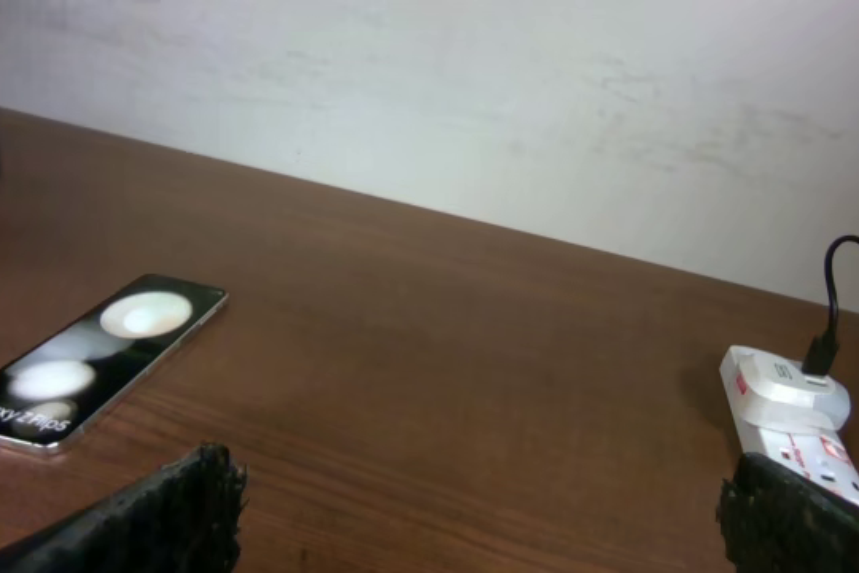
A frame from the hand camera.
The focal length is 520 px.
1. What is the forward (approach-axis) distance from the jaw tips to the phone?
Still 0.164 meters.
2. To get my fingers lined up with the phone, which way and how far do I move sideways?
That's 0.250 meters left.
